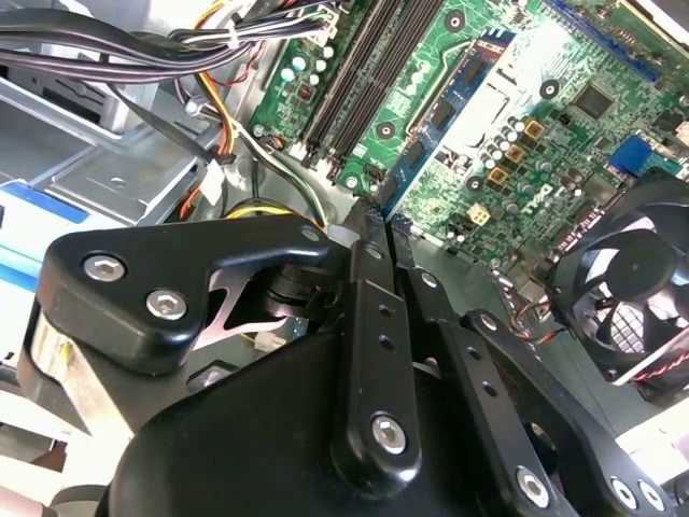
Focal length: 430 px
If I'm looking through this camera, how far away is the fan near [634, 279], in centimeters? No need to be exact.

about 22 cm

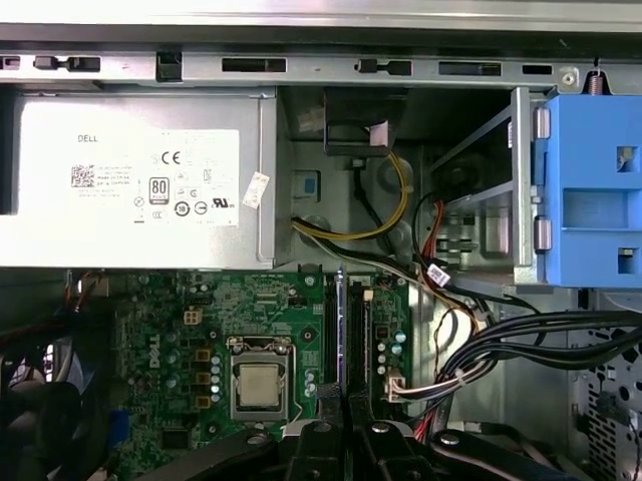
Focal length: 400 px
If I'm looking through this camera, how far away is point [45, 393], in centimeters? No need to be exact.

about 21 cm

